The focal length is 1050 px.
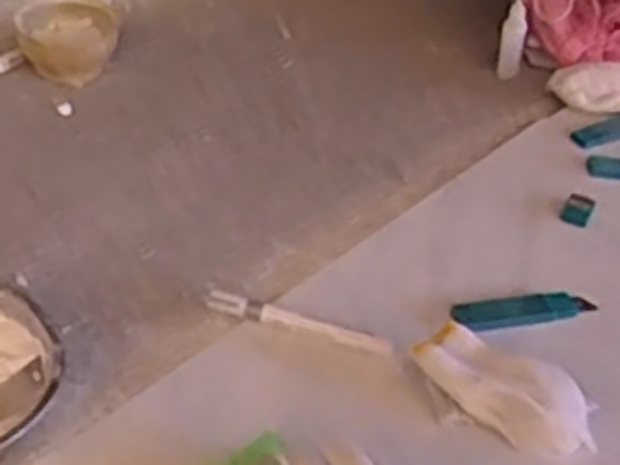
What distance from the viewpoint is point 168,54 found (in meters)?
1.082

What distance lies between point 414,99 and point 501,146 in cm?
11.8

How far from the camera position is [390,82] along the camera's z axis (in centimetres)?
109.9

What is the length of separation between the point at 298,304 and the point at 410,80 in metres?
0.383

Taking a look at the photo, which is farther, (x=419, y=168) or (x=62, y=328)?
(x=419, y=168)

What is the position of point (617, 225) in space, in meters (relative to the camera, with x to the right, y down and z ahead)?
(0.269, -0.006, 0.922)

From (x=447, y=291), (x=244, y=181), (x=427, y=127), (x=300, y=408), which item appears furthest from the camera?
(x=427, y=127)

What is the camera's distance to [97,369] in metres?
0.744

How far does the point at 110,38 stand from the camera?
104.3 cm

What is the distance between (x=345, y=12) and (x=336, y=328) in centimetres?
54.9

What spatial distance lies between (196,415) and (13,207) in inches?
10.97

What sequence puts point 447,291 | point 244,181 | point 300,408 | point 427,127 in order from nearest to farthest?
point 300,408
point 447,291
point 244,181
point 427,127

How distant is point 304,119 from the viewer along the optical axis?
3.346 feet

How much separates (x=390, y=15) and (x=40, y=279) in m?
0.588

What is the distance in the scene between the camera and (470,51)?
115.7cm

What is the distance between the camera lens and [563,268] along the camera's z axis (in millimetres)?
889

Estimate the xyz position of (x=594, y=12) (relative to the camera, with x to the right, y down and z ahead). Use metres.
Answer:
(0.311, -0.241, 1.143)

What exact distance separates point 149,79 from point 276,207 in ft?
0.727

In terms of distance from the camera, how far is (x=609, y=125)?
3.496 feet

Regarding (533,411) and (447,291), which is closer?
(533,411)

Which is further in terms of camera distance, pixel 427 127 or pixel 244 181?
pixel 427 127

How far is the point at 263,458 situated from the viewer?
0.645m

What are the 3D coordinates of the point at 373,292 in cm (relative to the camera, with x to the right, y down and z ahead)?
(5.1, 4.8, 84.6)
